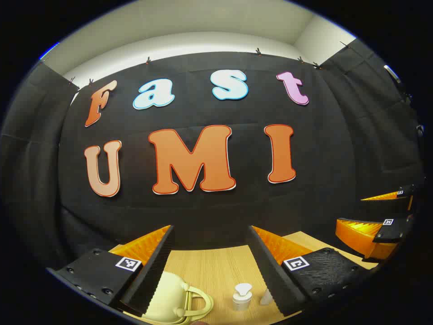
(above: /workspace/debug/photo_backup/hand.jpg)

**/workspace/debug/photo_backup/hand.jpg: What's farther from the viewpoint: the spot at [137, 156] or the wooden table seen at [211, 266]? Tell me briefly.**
The spot at [137, 156], I'd say.

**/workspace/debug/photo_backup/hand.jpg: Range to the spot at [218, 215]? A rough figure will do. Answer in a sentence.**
The depth is 68 cm.

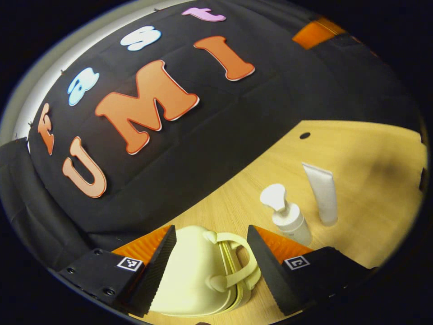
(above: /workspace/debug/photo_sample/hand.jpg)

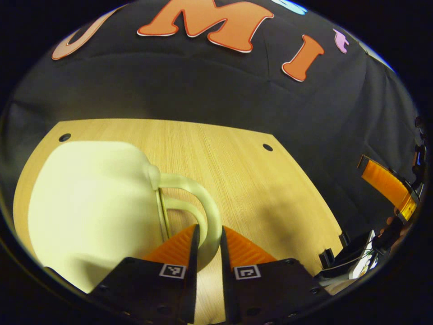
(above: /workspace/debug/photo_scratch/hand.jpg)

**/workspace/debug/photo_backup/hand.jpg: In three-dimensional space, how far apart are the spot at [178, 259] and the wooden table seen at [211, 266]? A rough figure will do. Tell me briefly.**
Approximately 20 cm.

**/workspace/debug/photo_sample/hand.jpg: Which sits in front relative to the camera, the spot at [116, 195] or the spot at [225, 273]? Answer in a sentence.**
The closer one is the spot at [225, 273].

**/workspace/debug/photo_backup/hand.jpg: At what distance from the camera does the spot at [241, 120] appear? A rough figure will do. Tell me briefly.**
Estimated at 70 cm.

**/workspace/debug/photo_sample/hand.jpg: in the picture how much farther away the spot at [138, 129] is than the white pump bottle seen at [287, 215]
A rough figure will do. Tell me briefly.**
Around 34 cm, I think.

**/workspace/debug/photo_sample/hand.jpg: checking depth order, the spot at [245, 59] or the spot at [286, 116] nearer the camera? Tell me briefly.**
The spot at [245, 59], by the look of it.

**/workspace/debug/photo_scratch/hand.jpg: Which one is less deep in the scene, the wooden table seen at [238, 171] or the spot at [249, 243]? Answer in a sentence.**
The spot at [249, 243] is closer.

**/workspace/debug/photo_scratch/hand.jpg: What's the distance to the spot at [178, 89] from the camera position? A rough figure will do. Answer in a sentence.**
Its depth is about 46 cm.

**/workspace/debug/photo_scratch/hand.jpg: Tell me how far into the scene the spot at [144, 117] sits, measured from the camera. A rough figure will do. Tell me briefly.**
Looks like 53 cm.

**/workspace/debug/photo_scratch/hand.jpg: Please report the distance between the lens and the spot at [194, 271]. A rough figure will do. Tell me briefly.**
Around 7 cm.

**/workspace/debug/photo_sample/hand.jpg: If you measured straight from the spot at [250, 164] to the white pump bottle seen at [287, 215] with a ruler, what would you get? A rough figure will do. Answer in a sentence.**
It comes to 53 cm.

